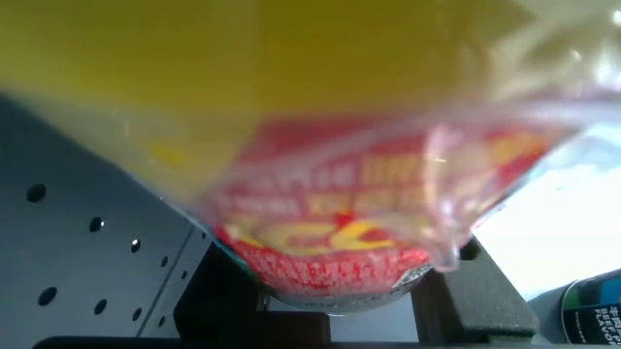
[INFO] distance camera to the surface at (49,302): 4.0 inches
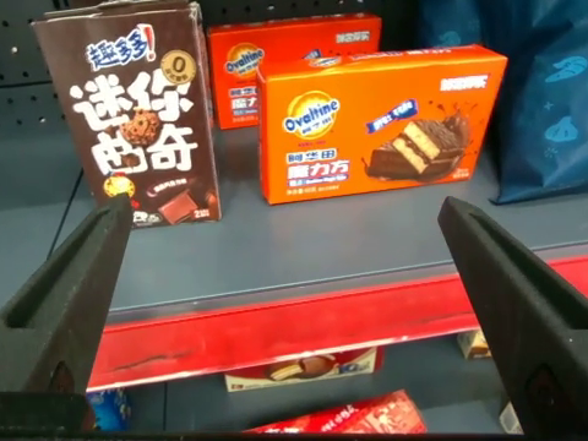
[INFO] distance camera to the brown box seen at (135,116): 9.5 inches
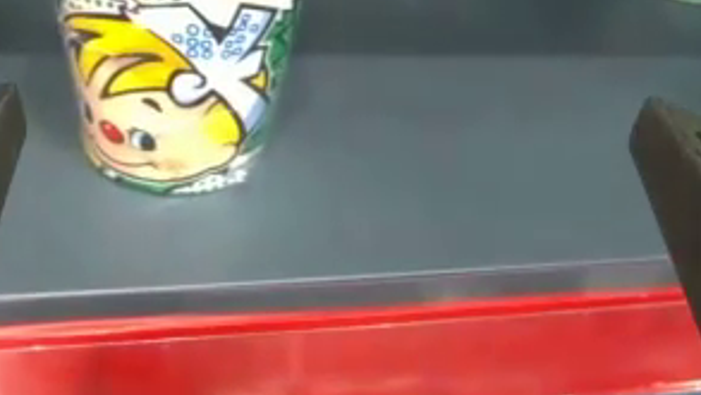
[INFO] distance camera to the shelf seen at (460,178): 11.7 inches
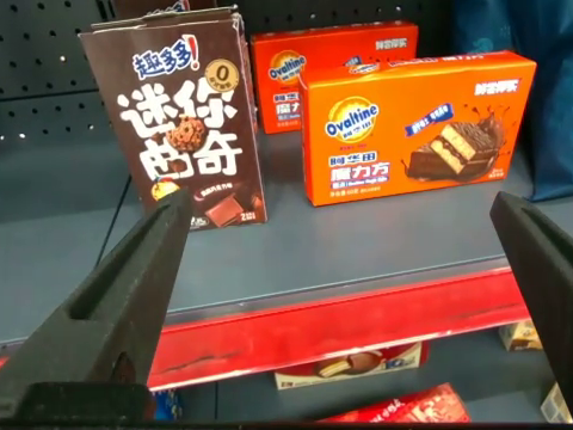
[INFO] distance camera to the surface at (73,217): 13.9 inches
